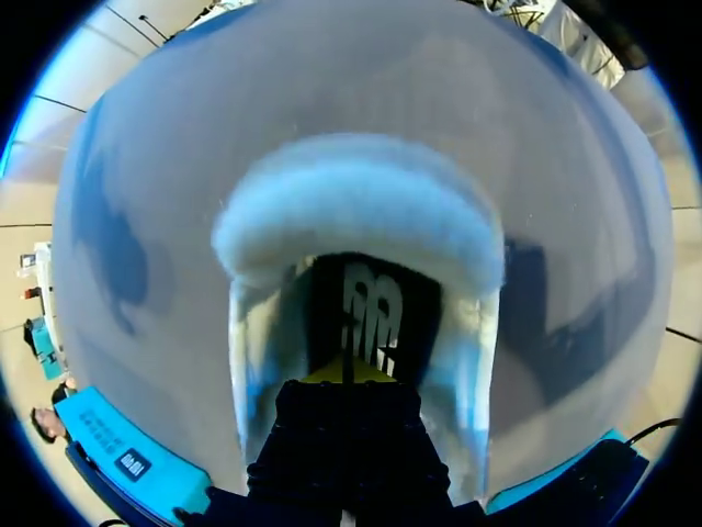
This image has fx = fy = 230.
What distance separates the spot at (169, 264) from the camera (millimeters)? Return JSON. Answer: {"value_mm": 154}
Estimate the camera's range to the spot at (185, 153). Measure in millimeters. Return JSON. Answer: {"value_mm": 146}
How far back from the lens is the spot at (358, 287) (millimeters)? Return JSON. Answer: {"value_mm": 107}
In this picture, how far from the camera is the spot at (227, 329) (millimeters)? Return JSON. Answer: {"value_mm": 153}
